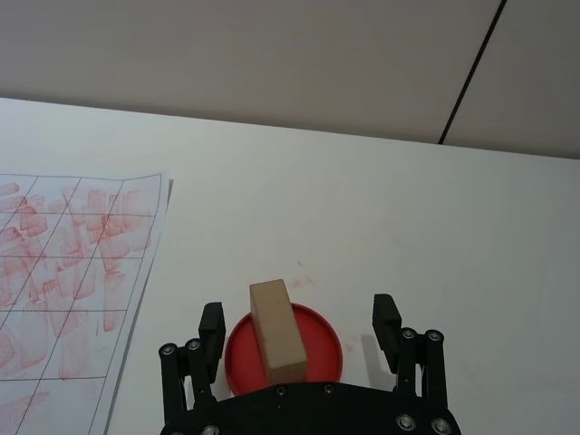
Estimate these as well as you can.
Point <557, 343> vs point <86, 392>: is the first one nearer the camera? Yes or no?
No
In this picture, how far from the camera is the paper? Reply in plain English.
The paper is at a depth of 9.1 inches.
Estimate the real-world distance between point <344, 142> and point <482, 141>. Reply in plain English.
Taking depth into account, point <344, 142> and point <482, 141> are 6.5 inches apart.
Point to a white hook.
I can't find the white hook in this picture.
